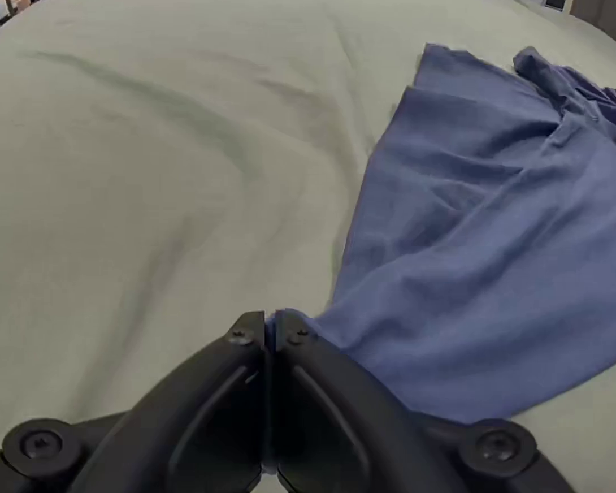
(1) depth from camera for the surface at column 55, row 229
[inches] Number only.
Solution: 6.9
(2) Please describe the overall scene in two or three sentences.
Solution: A dark gripper with two fingers extends from the bottom of the view over a surface covered in pale, slightly wrinkled, greenish-grey fabric. A piece of blue cloth is spread across the right side, partly smooth and partly bunched into folds.
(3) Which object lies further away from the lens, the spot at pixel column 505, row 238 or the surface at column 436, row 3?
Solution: surface at column 436, row 3
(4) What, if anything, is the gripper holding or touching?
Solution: The gripper is pinching a corner of the blue cloth between the tips of its fingers.
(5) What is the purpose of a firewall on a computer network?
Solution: A firewall monitors network traffic and blocks connections that its security rules do not allow.
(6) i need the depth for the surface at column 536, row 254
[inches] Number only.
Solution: 7.6
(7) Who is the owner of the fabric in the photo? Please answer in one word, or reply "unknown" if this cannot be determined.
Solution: Unknown
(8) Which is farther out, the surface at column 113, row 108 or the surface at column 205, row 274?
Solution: surface at column 113, row 108
